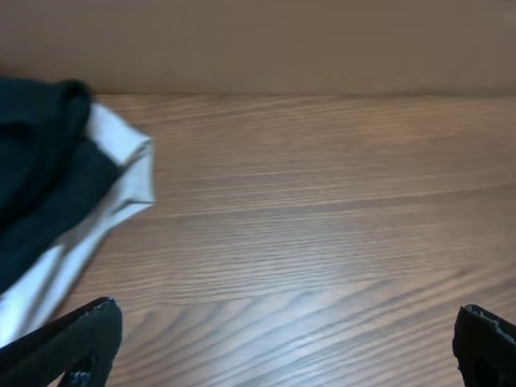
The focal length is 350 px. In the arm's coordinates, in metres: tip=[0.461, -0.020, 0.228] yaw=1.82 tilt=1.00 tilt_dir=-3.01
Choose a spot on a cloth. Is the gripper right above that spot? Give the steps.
Cloth: pixel (20, 312)
Where the gripper would land: (236, 371)
Error right in the image ≈ -0.142 m
Error up in the image ≈ 0.026 m
Image right, in the arm's axes = (cos(yaw), sin(yaw)) = (cos(1.82), sin(1.82)) = (-0.247, 0.969)
Image up, in the arm's axes = (-sin(yaw), cos(yaw)) = (-0.969, -0.247)
Move = error right × image right + error up × image up = -0.142 × (-0.247, 0.969) + 0.026 × (-0.969, -0.247) = (0.010, -0.144) m
Goal = tip + move = (0.461, -0.020) + (0.010, -0.144) = (0.471, -0.164) m
Distance to move = √(0.010² + (-0.144)²) = 0.144 m
Lined up (within 0.02 m)? 0.144 ≥ 0.02, so no
